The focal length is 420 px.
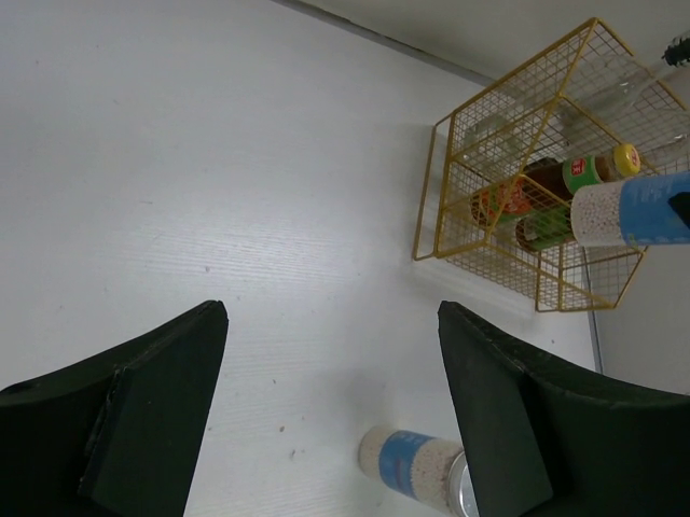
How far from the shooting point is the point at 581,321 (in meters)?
0.708

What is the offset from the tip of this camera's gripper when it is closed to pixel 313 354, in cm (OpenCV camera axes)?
(-3.1, 7.9, 29.6)

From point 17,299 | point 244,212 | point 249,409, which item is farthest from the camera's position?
point 244,212

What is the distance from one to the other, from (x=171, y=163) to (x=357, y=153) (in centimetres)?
22.2

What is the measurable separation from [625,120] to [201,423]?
566 millimetres

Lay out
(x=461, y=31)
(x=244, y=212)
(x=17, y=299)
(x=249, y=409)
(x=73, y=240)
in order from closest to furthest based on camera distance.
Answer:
(x=17, y=299)
(x=73, y=240)
(x=249, y=409)
(x=244, y=212)
(x=461, y=31)

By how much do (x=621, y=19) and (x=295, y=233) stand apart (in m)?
0.574

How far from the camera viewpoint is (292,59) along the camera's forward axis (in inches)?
19.75

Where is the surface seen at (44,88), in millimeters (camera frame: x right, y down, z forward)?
(-263, -152, 361)

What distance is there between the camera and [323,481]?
426mm

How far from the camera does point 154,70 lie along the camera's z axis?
414 mm

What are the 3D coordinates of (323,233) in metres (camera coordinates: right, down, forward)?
(-0.027, -0.036, 0.479)

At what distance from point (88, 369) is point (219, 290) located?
33.1 cm

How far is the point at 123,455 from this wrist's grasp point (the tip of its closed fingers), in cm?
8.1

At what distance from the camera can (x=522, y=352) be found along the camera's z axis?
0.310 feet

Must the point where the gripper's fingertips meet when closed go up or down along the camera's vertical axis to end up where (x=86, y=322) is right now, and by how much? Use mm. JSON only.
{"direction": "down", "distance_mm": 32}

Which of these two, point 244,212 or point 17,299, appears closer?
point 17,299

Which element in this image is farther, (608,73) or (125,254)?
(608,73)

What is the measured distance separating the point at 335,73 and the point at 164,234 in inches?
11.78

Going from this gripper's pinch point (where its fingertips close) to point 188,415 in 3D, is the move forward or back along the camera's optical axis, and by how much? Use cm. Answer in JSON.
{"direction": "back", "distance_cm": 3.7}

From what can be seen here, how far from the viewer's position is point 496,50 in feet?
2.131

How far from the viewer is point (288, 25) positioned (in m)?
0.508

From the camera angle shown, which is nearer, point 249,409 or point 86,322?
point 86,322

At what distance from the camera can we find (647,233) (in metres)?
0.340

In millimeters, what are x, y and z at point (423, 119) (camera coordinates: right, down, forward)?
(107, -207, 598)

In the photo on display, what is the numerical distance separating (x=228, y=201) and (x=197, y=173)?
0.129ft

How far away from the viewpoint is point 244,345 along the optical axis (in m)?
0.410
